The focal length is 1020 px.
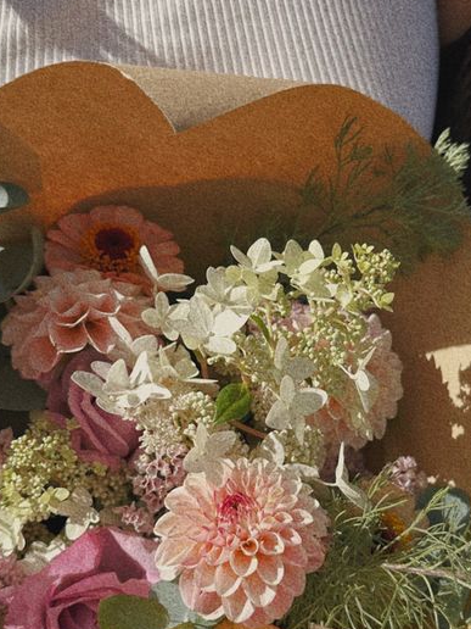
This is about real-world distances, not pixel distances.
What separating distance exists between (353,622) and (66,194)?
0.48m

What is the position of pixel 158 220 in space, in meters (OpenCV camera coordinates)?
(-0.08, -0.09, 1.03)

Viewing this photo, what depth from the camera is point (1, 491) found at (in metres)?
0.90

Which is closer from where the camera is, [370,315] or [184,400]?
[184,400]

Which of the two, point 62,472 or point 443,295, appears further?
point 443,295

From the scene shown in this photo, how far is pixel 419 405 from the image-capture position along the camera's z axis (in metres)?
1.05

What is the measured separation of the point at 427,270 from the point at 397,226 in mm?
63

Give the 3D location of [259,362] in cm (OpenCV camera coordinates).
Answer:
(2, 4, 85)

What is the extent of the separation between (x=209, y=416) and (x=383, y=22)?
556 millimetres

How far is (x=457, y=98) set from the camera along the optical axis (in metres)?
1.24

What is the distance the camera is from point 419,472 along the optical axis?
100cm

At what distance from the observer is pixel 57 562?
88cm

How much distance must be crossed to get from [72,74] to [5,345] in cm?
26

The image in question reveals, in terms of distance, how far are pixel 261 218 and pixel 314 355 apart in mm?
219

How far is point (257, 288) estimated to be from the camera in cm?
87

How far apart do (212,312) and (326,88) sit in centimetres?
23

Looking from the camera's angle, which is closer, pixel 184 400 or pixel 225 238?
pixel 184 400

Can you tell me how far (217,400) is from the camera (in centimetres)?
87

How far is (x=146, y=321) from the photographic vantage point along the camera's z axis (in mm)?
858

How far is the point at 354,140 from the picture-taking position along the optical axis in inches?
38.6

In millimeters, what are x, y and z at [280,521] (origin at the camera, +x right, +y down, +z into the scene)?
(34, 158, 775)
